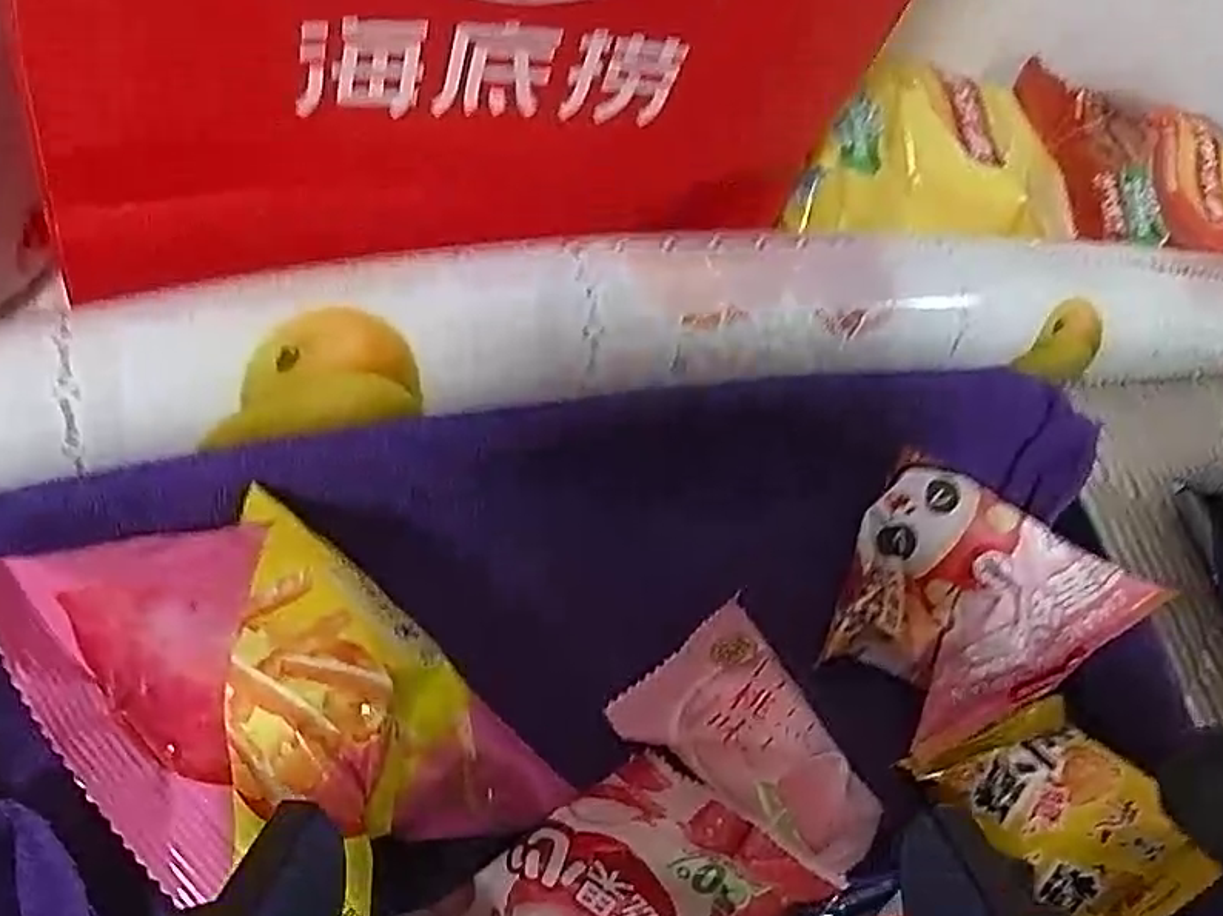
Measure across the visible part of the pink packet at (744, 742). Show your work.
True size: about 6.7 cm
Edges: (670, 658), (852, 865)
Apparent size = sqrt((852 - 670)^2 + (865 - 658)^2) = 276 px
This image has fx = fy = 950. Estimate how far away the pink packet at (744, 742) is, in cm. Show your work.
Depth = focal length * true size / apparent size = 950 * 6.7 / 276 = 23.1 cm
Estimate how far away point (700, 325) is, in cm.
23.8
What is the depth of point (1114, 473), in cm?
35.4
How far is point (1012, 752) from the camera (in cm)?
23.0
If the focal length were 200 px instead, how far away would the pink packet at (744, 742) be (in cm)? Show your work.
Depth = focal length * true size / apparent size = 200 * 6.7 / 276 = 4.9 cm
